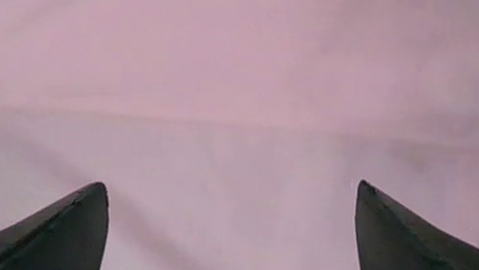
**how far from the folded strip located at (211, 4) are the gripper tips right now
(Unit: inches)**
Approximately 5.9 in.

